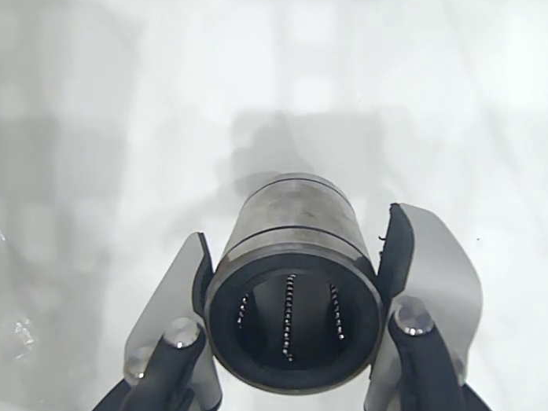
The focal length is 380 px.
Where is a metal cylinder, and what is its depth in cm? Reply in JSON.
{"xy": [292, 314], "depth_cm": 11.3}
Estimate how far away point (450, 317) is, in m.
0.091
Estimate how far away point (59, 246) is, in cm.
18.8
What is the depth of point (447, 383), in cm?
7.6
